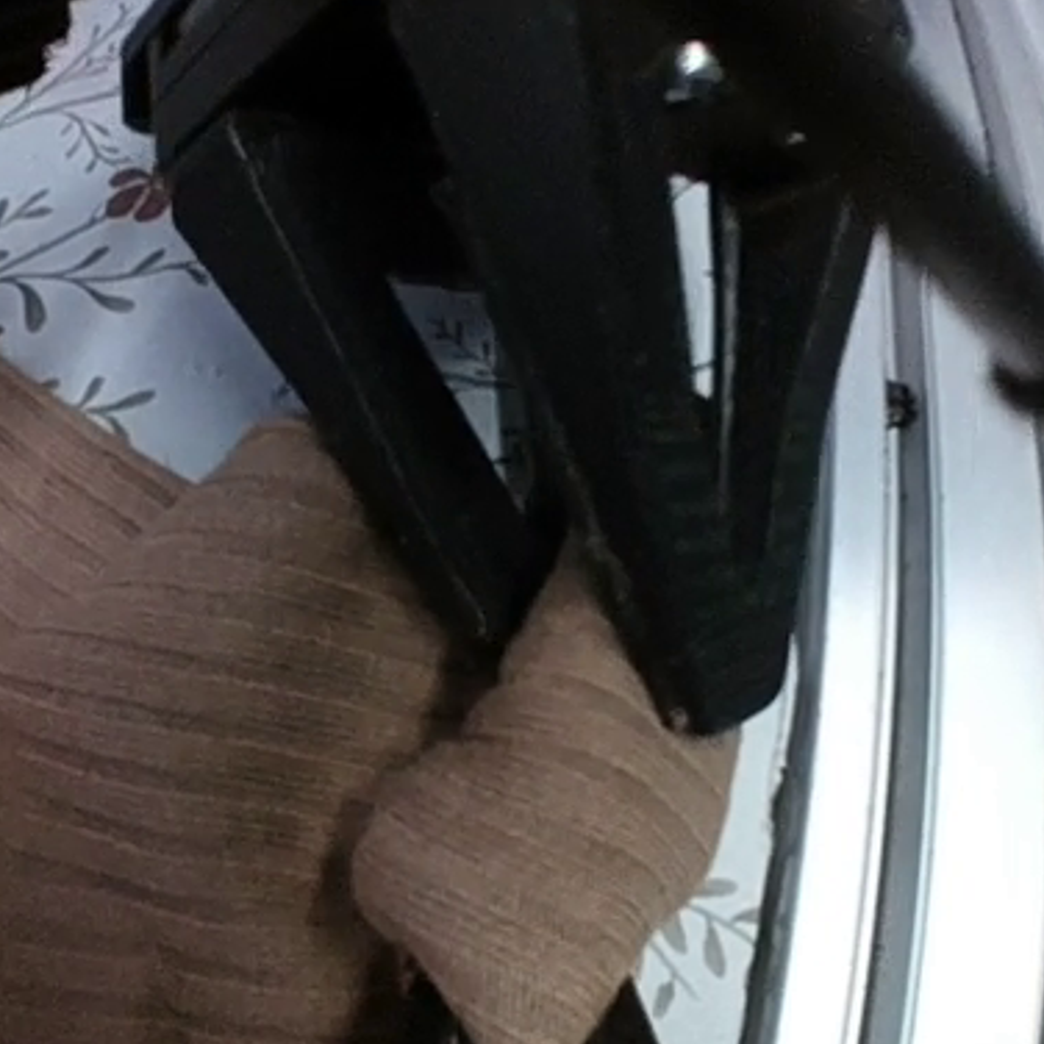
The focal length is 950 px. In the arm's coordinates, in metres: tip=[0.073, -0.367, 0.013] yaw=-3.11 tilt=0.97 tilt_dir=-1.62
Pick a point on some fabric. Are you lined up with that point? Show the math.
Fabric: pixel (106, 709)
Spot straight below the gripper: (524, 988)
Error right in the picture ~ -0.049 m
Error up in the picture ~ 0.030 m
Picture right, in the arm's axes = (cos(yaw), sin(yaw)) = (cos(-3.11), sin(-3.11)) = (-1.000, -0.032)
Picture up, in the arm's axes = (-sin(yaw), cos(yaw)) = (0.032, -1.000)
Move = error right * picture right + error up * picture up = -0.049 * (-1.000, -0.032) + 0.030 * (0.032, -1.000) = (0.050, -0.028) m
Goal = tip + move = (0.073, -0.367) + (0.050, -0.028) = (0.123, -0.395) m
Length of the move = sqrt(0.050**2 + (-0.028)**2) = 0.057 m
Lined up (within 0.02 m)? 0.057 >= 0.02, so no
